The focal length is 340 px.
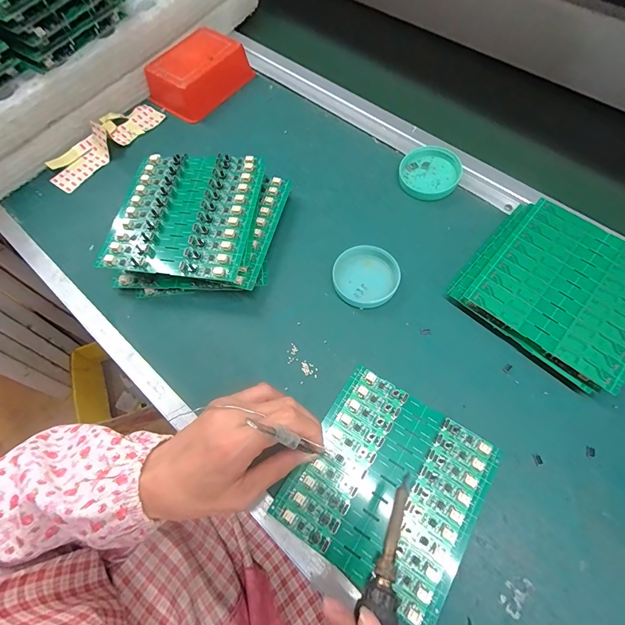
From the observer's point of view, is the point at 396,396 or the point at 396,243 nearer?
the point at 396,396

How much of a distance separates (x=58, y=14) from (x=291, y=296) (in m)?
0.413

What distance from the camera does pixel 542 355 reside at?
11.40 inches

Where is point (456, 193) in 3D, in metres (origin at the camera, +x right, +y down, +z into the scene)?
(0.163, -0.135, 0.381)

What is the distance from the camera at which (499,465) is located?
269 mm

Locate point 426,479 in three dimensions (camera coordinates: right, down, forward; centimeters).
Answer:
(9.0, 13.2, 26.6)

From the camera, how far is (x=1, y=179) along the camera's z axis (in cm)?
39.4

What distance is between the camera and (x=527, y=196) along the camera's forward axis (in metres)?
0.365

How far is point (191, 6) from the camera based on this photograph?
458 millimetres

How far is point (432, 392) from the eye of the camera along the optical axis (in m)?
0.298

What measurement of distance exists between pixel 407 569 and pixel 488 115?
56.3 centimetres

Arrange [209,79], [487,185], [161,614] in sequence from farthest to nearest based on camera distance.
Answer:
[209,79] > [487,185] > [161,614]

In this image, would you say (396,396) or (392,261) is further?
(392,261)

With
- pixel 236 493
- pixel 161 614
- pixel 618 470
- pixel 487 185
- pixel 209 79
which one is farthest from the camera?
pixel 209 79

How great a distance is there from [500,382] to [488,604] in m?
0.160

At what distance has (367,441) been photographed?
0.279 metres

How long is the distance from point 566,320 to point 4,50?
627 mm

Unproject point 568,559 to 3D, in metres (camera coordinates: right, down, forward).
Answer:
(0.185, 0.179, 0.244)

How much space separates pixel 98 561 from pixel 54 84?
0.500m

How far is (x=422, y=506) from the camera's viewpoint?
259 mm

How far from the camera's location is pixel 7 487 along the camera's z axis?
9.63 inches

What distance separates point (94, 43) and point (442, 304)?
0.505 m

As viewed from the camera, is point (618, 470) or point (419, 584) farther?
point (618, 470)
